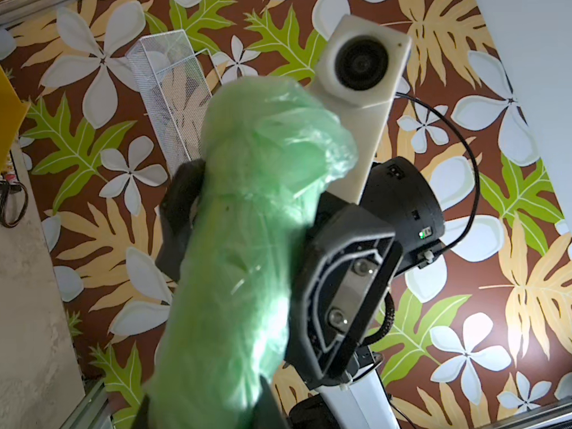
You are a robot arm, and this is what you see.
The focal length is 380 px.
Quick one: the point at 215,246 or the point at 94,324, which is farther out from the camera?

The point at 94,324

Quick one: the point at 130,143 or the point at 266,116, which is farther out from the camera?

The point at 130,143

I'm checking: the point at 504,172 further than 1000 mm from the camera? True or false?

False

How far is the point at 95,303 from where the picture was taken? Give it in mm.

726 mm

camera to the point at 130,360 distance pls
Give it in mm.

735 mm

how far the point at 130,143 from the point at 266,116
Give it in mm.

709 mm

